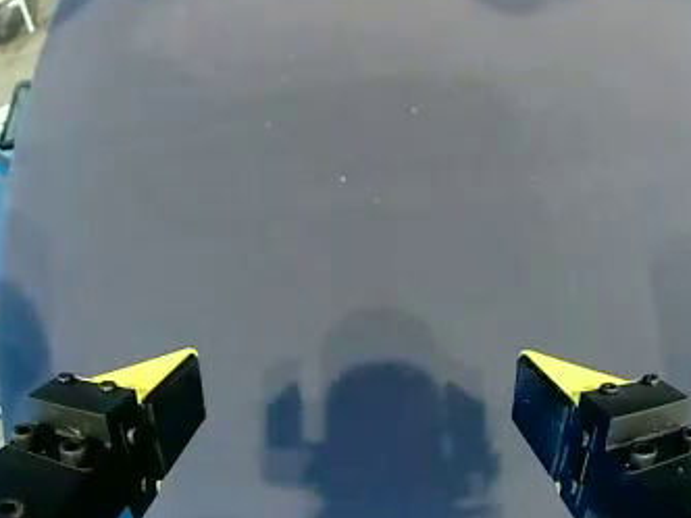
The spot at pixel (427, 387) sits 247 mm from the camera.
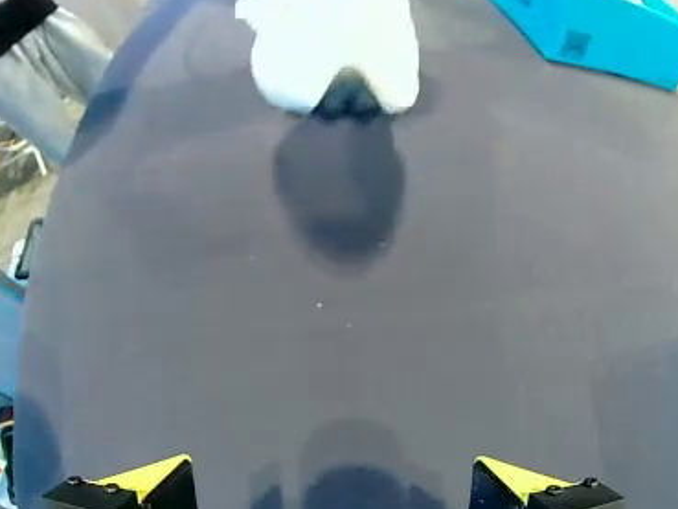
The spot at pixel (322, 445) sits 231 mm from the camera.
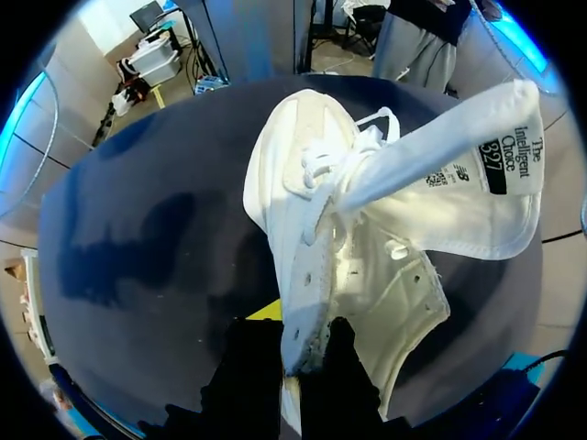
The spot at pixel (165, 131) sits 226 mm from the camera.
